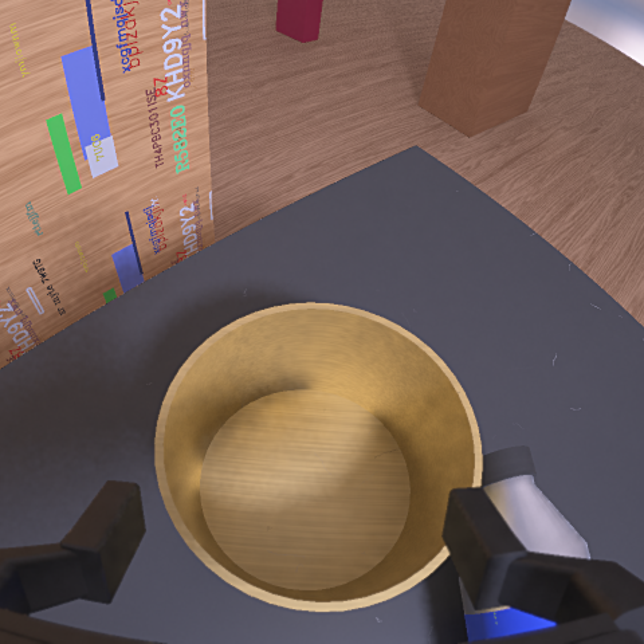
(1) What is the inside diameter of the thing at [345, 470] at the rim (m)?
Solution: 0.11
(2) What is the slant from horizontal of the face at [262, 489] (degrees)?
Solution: 0
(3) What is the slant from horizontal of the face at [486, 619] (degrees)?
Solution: 71
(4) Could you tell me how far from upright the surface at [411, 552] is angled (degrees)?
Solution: 7
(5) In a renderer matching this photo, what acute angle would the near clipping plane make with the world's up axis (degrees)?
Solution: 54
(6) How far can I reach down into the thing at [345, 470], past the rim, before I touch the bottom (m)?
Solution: 0.06
